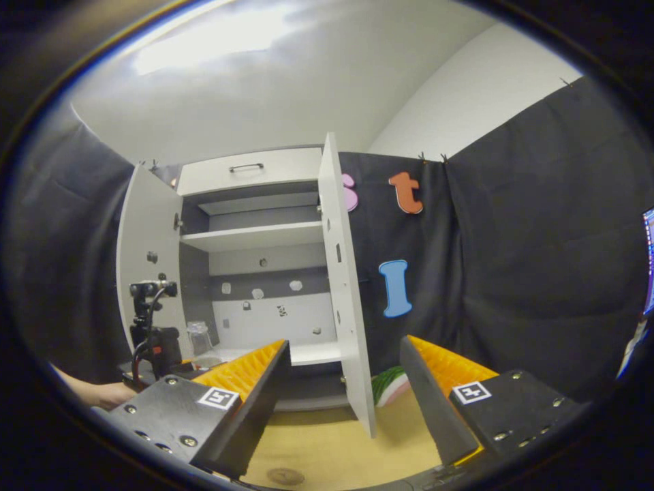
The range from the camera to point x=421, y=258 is 1050 mm.
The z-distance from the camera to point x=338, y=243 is 413 mm.
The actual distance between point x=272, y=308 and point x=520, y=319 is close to 1110 mm.
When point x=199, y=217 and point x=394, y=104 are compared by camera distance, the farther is point x=394, y=104.
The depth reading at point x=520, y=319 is 643 mm.
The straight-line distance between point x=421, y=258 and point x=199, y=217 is 1048 mm.
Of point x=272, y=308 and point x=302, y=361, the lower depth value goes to point x=302, y=361.
